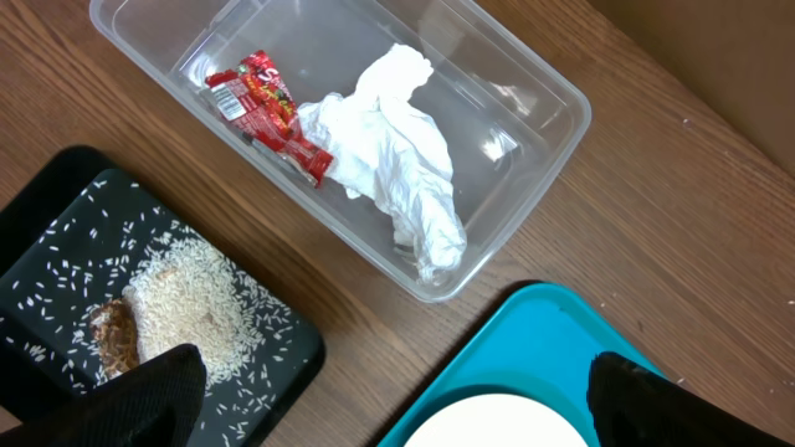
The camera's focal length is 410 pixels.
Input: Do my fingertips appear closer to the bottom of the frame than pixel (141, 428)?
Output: No
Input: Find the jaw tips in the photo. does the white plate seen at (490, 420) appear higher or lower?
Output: Lower
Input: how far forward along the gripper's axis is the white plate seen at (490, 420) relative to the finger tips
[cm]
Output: 17.5 cm
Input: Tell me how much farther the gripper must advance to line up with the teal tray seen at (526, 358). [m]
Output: 0.208 m
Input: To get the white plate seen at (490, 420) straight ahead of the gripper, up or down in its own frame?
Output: Down
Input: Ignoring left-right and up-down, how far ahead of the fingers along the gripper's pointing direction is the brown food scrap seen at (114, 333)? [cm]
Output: 18.0 cm
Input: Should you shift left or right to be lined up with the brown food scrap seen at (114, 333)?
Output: Left
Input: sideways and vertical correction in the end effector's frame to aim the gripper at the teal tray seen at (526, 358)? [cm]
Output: 11.7 cm right; 20.1 cm down
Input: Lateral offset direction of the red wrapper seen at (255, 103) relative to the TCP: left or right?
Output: Left
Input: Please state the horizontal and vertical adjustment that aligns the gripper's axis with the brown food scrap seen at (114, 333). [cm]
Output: 23.0 cm left; 14.9 cm down
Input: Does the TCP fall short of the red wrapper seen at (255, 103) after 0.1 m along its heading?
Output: Yes
